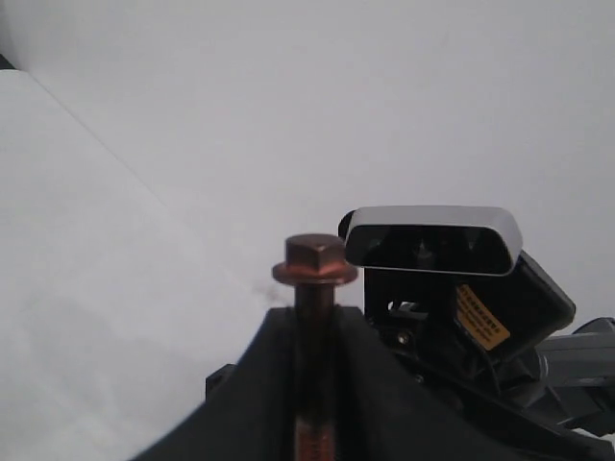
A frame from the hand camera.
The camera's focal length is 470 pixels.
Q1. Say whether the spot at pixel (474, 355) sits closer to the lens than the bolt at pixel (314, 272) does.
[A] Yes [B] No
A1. B

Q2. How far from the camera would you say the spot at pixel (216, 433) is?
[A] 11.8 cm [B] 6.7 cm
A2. B

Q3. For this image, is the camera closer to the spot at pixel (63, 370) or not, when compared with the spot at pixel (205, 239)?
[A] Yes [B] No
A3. A

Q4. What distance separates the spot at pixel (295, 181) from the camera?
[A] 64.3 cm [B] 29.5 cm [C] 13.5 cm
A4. A

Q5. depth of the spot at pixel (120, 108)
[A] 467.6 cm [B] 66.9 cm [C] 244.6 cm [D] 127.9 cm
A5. B

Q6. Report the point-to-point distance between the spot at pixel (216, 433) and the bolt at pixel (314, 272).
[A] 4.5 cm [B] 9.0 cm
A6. A

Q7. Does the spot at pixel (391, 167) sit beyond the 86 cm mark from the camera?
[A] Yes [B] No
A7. B

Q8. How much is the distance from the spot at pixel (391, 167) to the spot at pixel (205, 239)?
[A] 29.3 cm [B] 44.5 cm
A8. A

